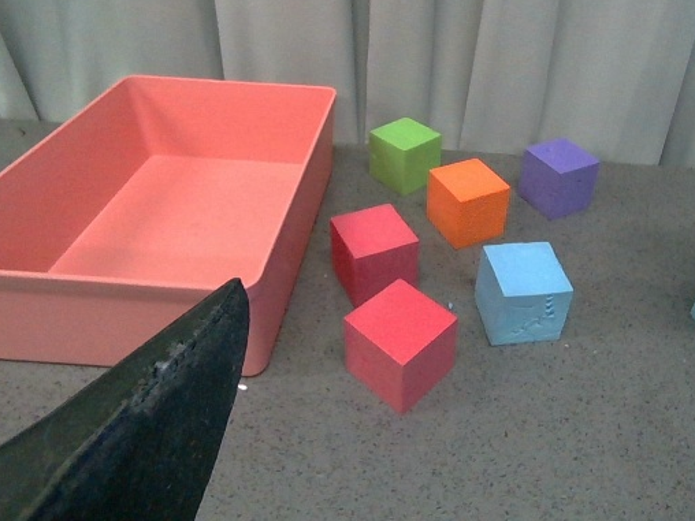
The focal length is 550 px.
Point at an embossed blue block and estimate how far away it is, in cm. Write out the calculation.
Position in the image: (524, 289)
Endpoints: (519, 244), (528, 340)
Apparent span = √((528 - 519)² + (340 - 244)²) = 96 px
Real span ≈ 8.0 cm
Depth = focal length · real span / apparent span = 550 · 8.0 / 96 = 45.8 cm
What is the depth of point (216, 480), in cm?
34.3
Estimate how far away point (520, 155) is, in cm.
72.5
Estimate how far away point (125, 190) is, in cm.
60.3
